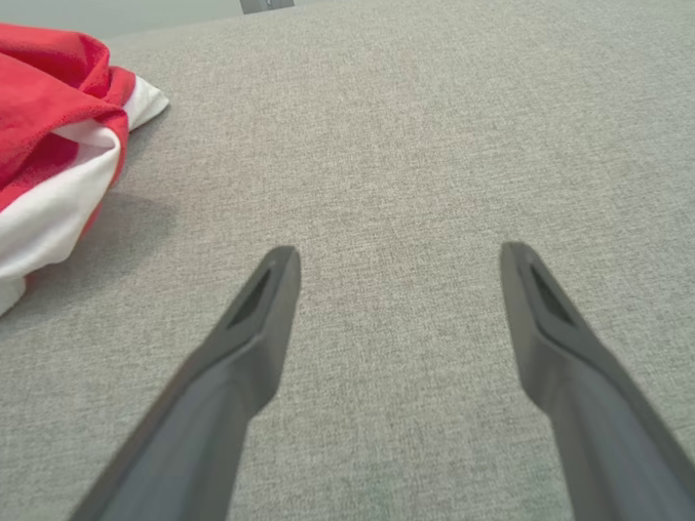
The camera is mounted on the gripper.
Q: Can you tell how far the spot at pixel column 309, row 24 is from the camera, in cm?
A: ~37.8cm
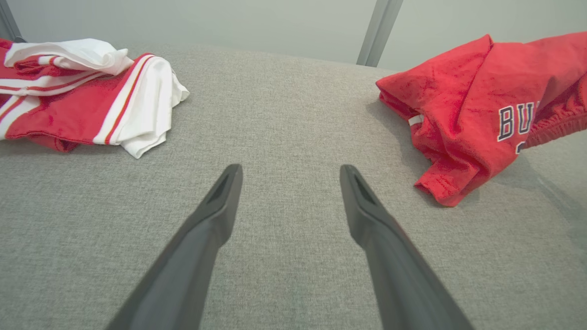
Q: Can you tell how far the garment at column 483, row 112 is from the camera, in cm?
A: ~20.4cm
